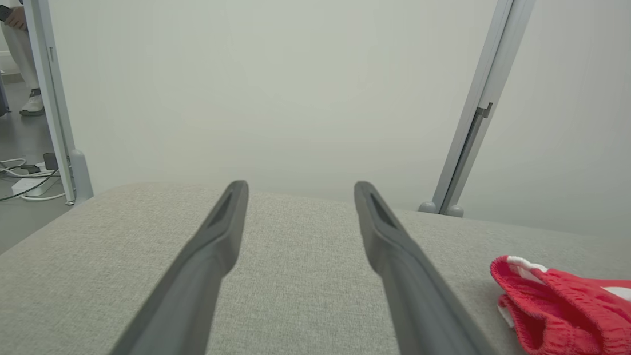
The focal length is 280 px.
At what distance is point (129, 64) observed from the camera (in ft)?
2.137

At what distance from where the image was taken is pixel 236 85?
65.1 centimetres

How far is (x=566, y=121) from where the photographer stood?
0.620m

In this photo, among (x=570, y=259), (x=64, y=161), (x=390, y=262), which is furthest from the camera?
(x=64, y=161)

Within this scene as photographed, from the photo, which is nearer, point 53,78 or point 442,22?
point 442,22

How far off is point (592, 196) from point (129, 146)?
120.9 centimetres

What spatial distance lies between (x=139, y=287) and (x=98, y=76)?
0.677 m

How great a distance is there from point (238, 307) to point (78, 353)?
11.3cm

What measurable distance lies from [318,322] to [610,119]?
2.611 ft

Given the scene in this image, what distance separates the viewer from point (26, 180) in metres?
1.079

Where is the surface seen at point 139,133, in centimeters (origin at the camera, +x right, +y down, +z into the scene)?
(-46.9, -11.7, 73.0)

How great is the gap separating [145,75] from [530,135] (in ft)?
3.006

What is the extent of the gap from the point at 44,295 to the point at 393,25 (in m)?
0.663

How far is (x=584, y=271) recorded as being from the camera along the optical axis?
1.061ft

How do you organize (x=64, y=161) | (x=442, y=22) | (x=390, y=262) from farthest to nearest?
(x=64, y=161)
(x=442, y=22)
(x=390, y=262)

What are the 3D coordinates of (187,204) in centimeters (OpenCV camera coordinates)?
(-17.4, 3.7, 38.2)

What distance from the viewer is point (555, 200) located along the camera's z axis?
70.5 centimetres

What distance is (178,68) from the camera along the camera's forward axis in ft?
2.122

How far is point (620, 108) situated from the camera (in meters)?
0.596

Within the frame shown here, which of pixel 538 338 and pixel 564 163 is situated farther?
pixel 564 163

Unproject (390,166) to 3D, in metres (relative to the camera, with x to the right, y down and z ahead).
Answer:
(0.186, -0.028, 0.704)

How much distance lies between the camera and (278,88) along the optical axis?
0.646m

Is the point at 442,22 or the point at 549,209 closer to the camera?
the point at 442,22
